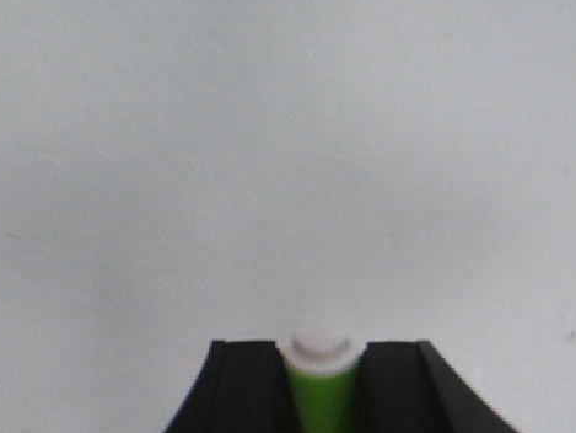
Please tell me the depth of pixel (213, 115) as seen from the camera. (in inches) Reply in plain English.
Looking through the camera, pixel (213, 115) is about 7.1 in away.

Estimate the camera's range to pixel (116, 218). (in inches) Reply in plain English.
The depth of pixel (116, 218) is 7.3 in.

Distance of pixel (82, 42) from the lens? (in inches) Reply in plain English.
The z-distance from the camera to pixel (82, 42) is 7.2 in.

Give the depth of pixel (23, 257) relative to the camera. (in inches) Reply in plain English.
The distance between the lens and pixel (23, 257) is 7.3 in.

